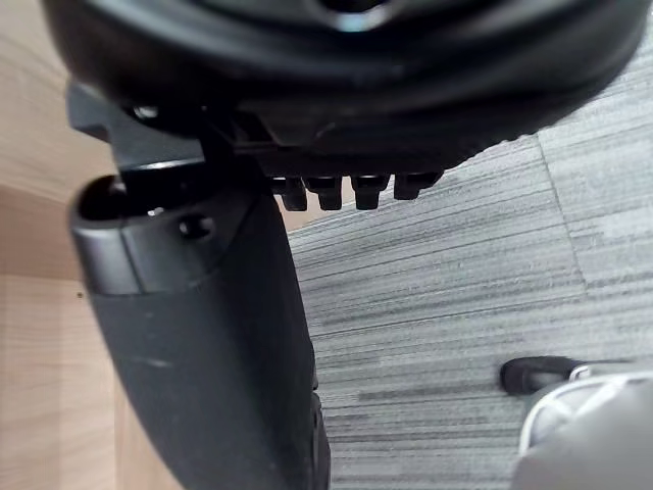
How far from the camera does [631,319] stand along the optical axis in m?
0.460

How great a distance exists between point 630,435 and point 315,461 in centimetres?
17.2

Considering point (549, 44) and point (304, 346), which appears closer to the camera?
point (549, 44)

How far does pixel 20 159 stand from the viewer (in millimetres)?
284

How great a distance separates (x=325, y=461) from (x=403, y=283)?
490 millimetres

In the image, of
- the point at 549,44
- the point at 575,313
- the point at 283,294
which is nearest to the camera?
the point at 549,44

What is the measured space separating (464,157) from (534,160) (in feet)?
1.942

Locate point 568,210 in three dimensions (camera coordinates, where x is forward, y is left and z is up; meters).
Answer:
(0.514, -0.395, 0.065)

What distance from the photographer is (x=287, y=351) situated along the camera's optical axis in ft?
0.240

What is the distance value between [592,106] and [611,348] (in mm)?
407

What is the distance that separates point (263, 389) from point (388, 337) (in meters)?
0.554

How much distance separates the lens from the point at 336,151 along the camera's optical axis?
61 mm

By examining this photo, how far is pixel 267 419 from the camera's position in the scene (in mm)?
65

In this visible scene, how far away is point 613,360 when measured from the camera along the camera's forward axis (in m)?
0.459

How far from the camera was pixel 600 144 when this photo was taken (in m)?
0.515

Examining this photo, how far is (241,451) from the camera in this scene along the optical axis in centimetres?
6.4

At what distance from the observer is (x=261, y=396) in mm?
63

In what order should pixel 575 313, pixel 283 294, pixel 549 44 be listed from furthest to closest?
pixel 575 313 > pixel 283 294 > pixel 549 44

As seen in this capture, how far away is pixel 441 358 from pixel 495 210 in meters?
0.283

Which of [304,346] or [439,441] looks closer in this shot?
[304,346]

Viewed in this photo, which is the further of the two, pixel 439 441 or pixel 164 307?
pixel 439 441

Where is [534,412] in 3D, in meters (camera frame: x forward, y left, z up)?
(0.207, -0.136, -0.111)

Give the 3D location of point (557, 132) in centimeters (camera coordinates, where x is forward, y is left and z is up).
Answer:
(54.2, -39.7, 20.8)
